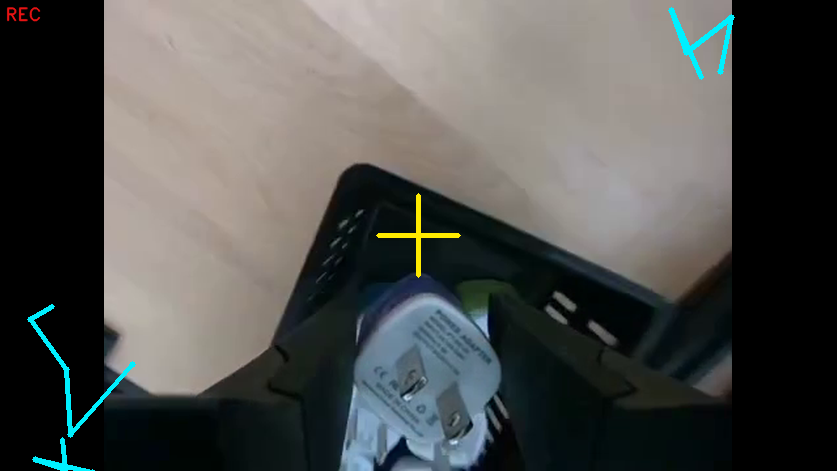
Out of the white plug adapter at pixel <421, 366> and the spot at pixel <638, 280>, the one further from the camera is the spot at pixel <638, 280>.
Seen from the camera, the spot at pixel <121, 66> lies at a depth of 16.4 cm.
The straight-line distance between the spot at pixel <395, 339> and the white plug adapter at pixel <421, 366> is 0.9 cm.
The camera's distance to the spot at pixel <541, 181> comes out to 19.0 cm.
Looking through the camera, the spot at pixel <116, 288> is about 18.7 cm away.
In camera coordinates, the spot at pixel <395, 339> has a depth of 10.2 cm.
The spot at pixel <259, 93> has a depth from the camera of 17.1 cm.
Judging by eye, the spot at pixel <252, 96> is 17.1 cm from the camera.
